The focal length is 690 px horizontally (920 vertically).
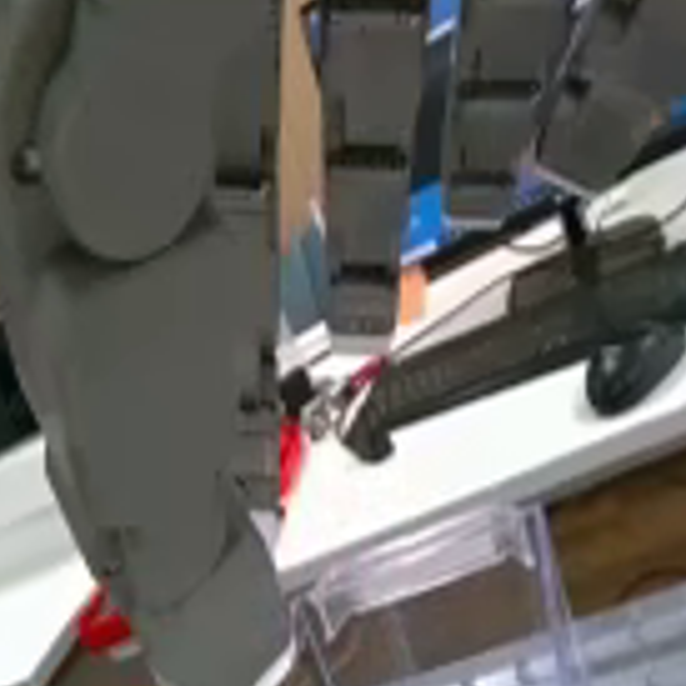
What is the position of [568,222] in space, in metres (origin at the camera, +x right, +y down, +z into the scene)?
(0.309, -0.123, 0.955)

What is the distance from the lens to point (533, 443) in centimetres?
61.0

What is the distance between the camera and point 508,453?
2.017ft

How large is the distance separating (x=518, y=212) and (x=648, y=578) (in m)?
1.060

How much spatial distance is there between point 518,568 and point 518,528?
15mm

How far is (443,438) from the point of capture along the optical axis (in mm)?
711

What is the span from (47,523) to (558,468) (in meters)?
0.755

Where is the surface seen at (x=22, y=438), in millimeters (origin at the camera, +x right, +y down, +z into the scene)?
(-480, 108, 1015)

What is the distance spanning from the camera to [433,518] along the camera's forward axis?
0.597 metres

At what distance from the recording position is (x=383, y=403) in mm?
836

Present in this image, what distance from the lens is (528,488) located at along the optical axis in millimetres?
577

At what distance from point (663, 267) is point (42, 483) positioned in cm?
83.8

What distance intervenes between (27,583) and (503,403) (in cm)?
70.5

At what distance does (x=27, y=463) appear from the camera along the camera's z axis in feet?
3.173

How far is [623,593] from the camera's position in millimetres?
1651

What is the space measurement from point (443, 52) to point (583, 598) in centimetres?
120.2

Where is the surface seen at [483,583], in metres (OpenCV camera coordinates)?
(0.056, 0.073, 0.271)

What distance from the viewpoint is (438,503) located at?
1.971ft
